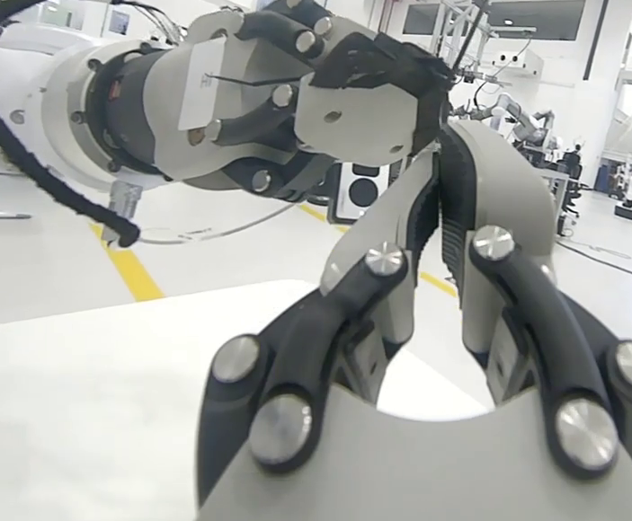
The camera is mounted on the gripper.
<question>Of the two, pixel <226, 31> and pixel <547, 278>, which is closest to the camera?</question>
<answer>Pixel <547, 278>.</answer>
<question>Not the pixel distance, the real one: how far is pixel <7, 356> from pixel <226, 31> in centimetres?</question>
<answer>44.6 centimetres.</answer>
<question>how far away is pixel <79, 227> from the camera in this shot
(in centimetres)</question>
<answer>254.0 centimetres.</answer>
<question>What's the distance between pixel <547, 65> and pixel <511, 319> in centimetres?</question>
<answer>679.7 centimetres.</answer>
<question>Which is nearer to us in this shot, pixel <547, 65> or pixel <511, 319>?</question>
<answer>Pixel <511, 319>.</answer>
<question>Pixel <52, 339> is how far from the camera in centimetres?</question>
<answer>53.9 centimetres.</answer>
